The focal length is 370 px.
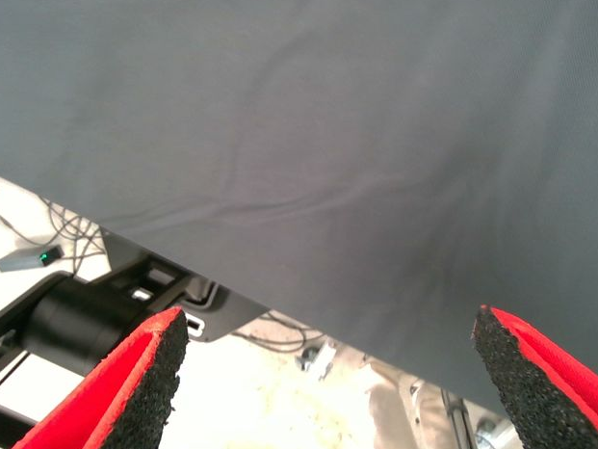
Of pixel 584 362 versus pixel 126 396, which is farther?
pixel 584 362

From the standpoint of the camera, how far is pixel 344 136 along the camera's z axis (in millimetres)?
235

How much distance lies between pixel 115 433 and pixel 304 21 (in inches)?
8.58

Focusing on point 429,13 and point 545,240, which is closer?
point 429,13

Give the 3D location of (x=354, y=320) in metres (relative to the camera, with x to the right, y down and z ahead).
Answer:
(0.043, 0.074, 0.285)

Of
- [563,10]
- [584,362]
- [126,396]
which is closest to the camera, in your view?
[126,396]

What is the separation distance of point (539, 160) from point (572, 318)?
0.388ft

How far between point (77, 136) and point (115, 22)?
8.4cm

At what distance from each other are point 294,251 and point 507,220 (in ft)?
0.471

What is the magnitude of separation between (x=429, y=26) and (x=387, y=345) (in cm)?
22.0

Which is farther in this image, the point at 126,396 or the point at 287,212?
the point at 287,212

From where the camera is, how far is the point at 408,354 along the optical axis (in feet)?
0.945

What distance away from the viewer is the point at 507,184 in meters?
0.229

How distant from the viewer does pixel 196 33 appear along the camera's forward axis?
0.741 ft

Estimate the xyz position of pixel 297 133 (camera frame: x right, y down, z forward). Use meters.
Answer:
(-0.001, -0.058, 0.239)

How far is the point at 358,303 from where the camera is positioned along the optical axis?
0.916 ft

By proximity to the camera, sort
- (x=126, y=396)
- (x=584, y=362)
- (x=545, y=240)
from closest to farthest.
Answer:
(x=126, y=396), (x=545, y=240), (x=584, y=362)

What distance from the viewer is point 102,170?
0.891 ft

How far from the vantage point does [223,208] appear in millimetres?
268

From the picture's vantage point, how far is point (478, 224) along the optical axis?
241 millimetres

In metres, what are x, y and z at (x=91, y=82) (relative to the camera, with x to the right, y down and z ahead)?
(-0.139, -0.095, 0.248)

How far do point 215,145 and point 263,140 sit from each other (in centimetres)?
3.4

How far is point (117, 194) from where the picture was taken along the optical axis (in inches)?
10.91
